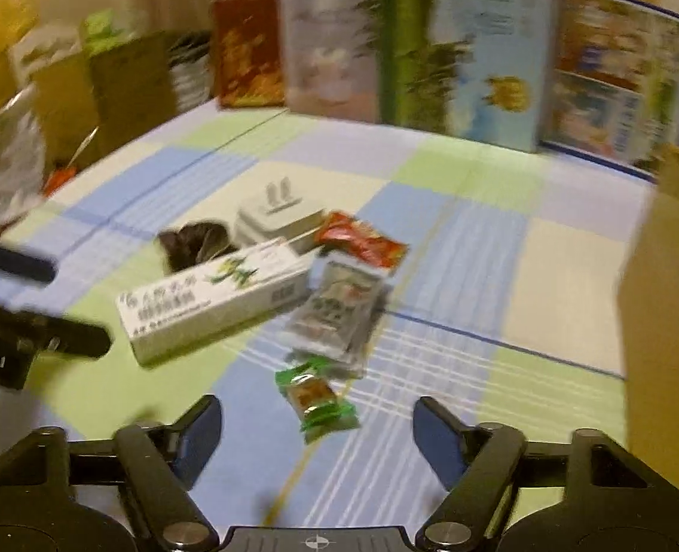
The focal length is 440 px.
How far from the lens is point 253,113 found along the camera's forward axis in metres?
0.610

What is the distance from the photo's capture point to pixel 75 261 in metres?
0.347

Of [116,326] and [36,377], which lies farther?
[116,326]

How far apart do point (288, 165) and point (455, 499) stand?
444 mm

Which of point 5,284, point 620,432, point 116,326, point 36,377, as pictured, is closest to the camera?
point 620,432

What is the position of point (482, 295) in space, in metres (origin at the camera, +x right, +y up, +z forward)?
(0.102, -0.013, 0.309)

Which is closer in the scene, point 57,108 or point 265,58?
point 265,58

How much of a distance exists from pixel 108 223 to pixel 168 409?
243 millimetres

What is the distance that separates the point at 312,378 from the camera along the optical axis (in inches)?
9.25

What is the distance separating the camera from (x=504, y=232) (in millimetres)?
371

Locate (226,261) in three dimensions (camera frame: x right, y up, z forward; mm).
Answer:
(-76, 10, 295)

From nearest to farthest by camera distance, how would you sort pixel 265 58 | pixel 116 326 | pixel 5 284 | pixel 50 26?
pixel 116 326
pixel 5 284
pixel 265 58
pixel 50 26

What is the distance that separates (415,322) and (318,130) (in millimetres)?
349

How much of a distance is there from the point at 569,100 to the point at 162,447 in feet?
1.876

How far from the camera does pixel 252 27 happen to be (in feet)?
1.796

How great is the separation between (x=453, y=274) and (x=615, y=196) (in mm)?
268

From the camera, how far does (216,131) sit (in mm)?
561

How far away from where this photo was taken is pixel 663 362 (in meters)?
0.186

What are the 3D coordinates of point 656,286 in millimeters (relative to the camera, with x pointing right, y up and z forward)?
(189, -4, 218)

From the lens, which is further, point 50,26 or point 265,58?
point 50,26

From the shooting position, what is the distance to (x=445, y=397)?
24.2 centimetres

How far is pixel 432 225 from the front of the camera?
380 mm

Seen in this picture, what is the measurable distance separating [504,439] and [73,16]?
2.032m
